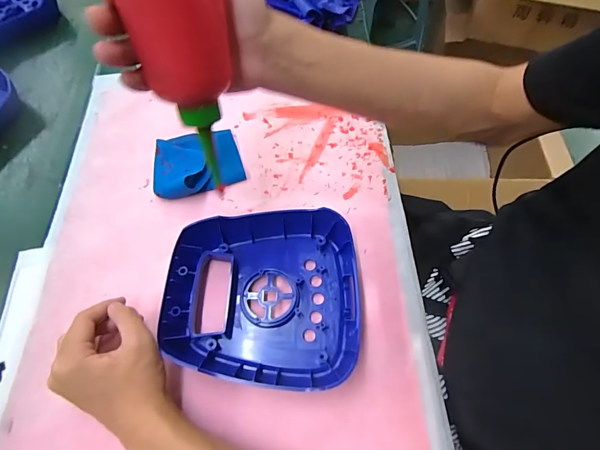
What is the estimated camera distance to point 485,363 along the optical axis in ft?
1.036

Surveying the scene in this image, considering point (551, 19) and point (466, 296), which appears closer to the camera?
point (466, 296)

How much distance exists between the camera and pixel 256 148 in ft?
1.527

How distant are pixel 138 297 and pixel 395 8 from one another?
1757mm

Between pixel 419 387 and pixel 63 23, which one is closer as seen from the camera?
pixel 419 387

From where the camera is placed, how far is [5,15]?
23.43 inches

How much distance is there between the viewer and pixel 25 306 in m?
0.377

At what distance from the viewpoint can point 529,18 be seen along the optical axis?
42.93 inches

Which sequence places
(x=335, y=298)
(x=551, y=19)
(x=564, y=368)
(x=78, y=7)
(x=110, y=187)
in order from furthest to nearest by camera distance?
(x=551, y=19), (x=78, y=7), (x=110, y=187), (x=335, y=298), (x=564, y=368)

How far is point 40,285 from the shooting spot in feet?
1.263

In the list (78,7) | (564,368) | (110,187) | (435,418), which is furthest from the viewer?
(78,7)

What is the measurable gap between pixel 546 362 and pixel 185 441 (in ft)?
0.872

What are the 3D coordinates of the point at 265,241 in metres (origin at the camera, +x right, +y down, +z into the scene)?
(-0.037, 0.018, 0.401)

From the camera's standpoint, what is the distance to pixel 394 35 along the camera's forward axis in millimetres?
1752

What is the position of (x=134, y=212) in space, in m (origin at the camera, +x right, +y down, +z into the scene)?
(-0.192, -0.014, 0.427)

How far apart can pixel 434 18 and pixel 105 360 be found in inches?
63.56

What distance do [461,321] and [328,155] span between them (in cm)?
23.7

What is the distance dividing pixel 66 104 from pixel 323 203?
0.415 meters

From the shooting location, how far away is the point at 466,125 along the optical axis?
0.350m

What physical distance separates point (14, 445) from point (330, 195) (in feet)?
1.241

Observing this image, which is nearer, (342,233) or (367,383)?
(367,383)

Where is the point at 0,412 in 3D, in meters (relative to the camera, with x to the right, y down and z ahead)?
(-0.268, 0.168, 0.332)

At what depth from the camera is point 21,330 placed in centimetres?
36.6
